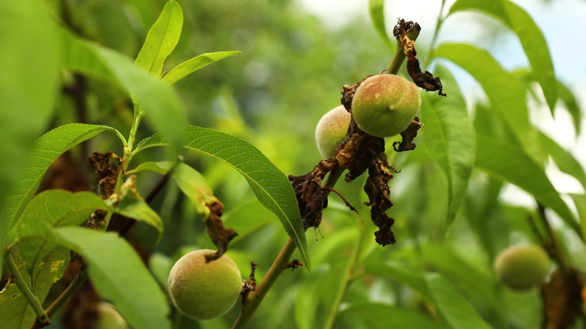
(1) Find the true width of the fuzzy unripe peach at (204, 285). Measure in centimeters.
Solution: 3.4
